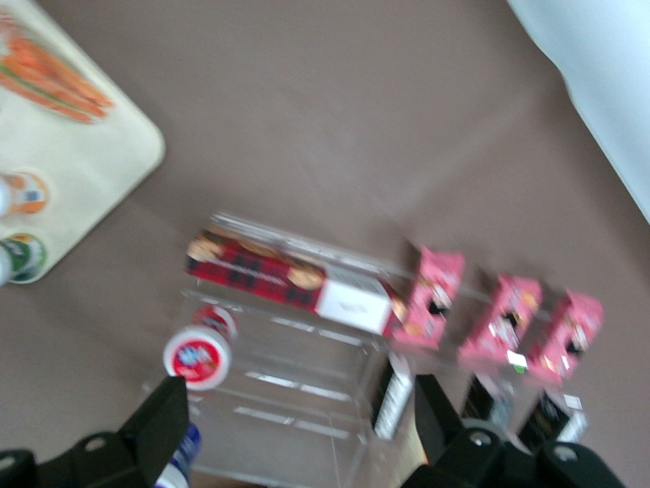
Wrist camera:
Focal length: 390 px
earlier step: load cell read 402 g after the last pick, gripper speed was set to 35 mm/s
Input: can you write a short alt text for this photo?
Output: a robot gripper's view of a clear organizer with pink packets, a red plaid box and small bottles on a grey-brown surface.
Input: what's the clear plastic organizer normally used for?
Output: it's normally used for holding and sorting small items in separate compartments.
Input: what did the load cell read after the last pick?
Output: it read 402 g.
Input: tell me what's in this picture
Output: a slightly blurry view shows black gripper fingers over a clear divided organizer with pink packets, a red plaid package, small black packs and bottles, with part of a pale tray at the upper left.
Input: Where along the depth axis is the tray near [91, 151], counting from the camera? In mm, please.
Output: About 472 mm
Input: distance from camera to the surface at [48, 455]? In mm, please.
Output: About 531 mm
